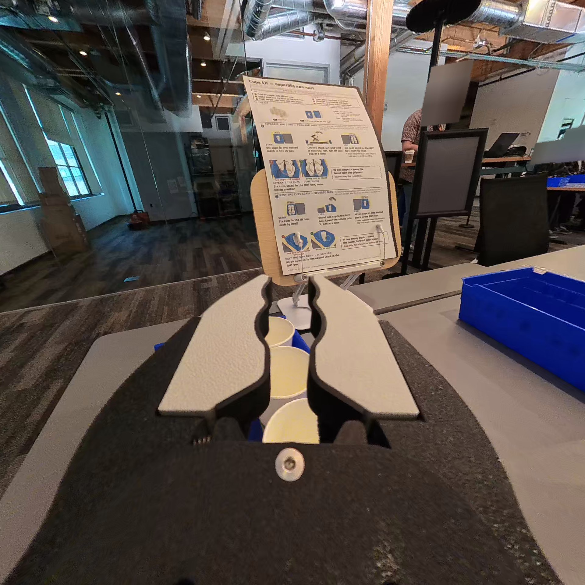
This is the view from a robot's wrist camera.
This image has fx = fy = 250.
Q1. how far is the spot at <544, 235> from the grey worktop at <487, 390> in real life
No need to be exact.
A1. 1.40 metres

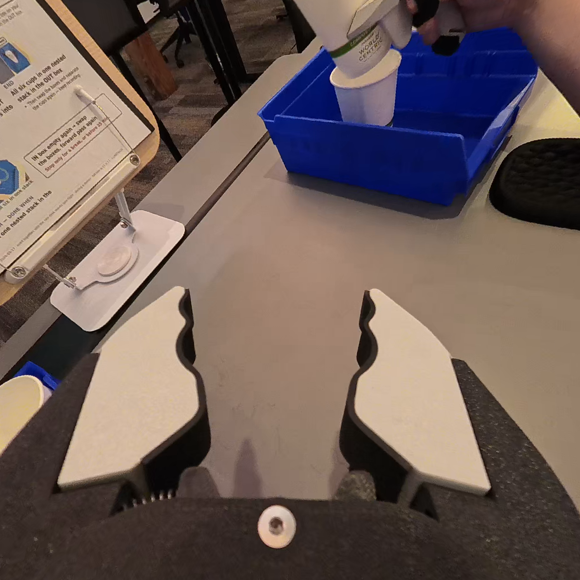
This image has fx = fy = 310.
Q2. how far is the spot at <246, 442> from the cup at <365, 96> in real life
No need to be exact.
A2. 0.44 metres

